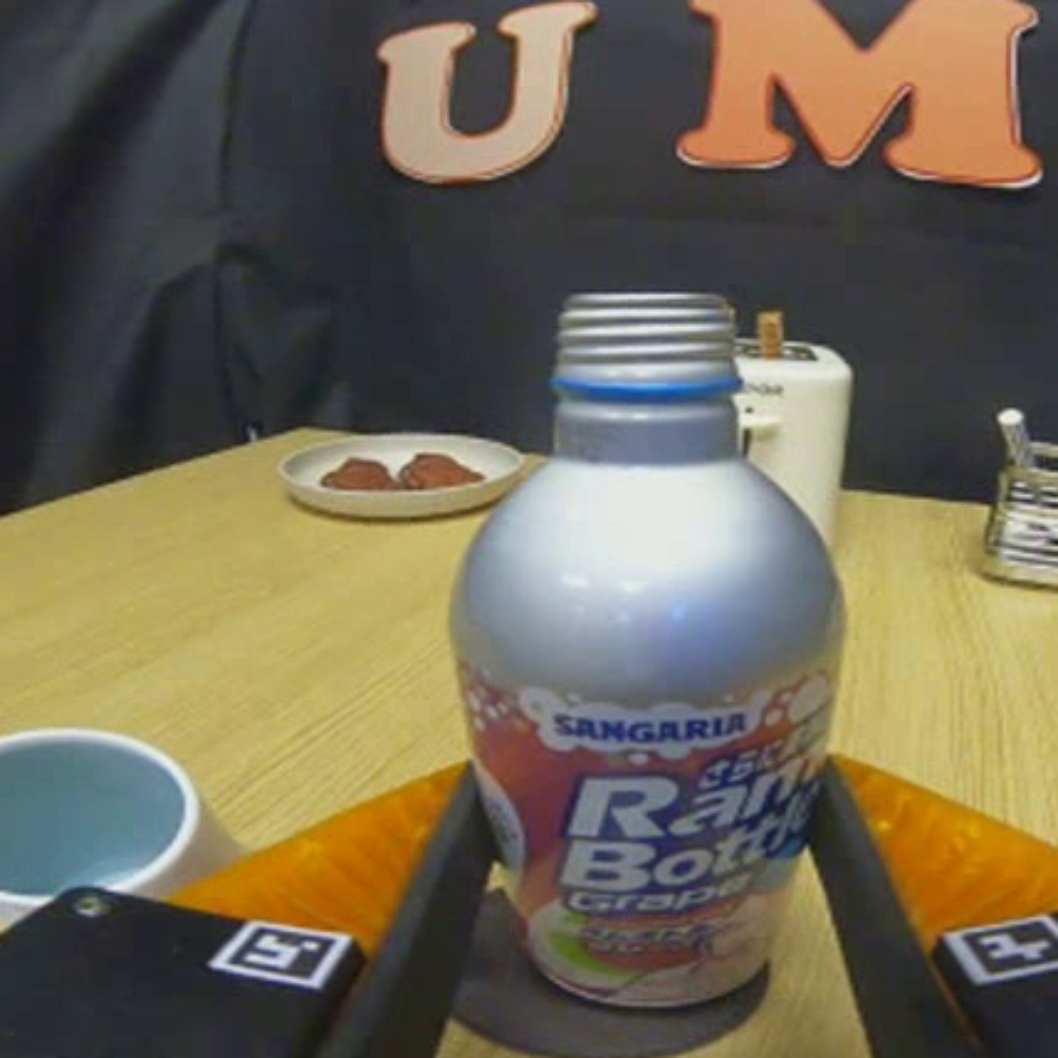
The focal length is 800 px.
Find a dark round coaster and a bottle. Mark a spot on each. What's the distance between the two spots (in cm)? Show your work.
Dark round coaster: pixel (624, 1039), depth ≈ 15.6 cm
Bottle: pixel (646, 589), depth ≈ 11.1 cm
Difference across the image ≈ 15.1 cm
Depth difference = 15.6 - 11.1 = 4.5 cm
Straight-line distance = √(difference across the image² + depth difference²) = √(15.1² + 4.5²) = 15.8 cm
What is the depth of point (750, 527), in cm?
11.8
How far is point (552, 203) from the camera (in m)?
0.905
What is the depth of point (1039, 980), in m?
0.062
